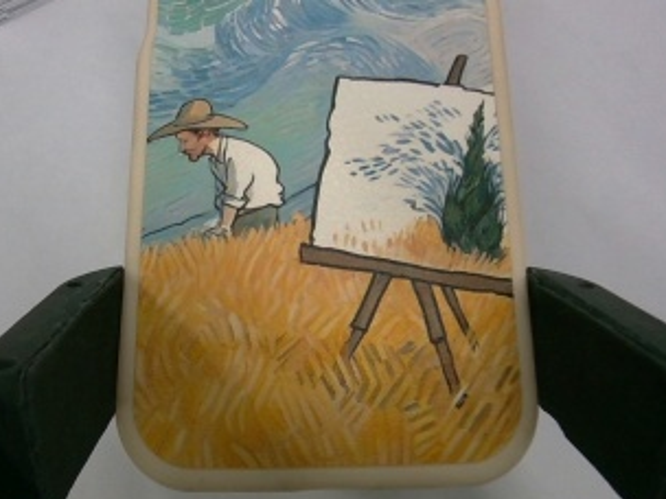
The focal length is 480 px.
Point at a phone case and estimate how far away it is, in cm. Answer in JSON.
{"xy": [325, 370], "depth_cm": 8.0}
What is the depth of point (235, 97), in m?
0.091
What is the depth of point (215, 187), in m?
0.087
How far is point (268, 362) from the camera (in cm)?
8.1
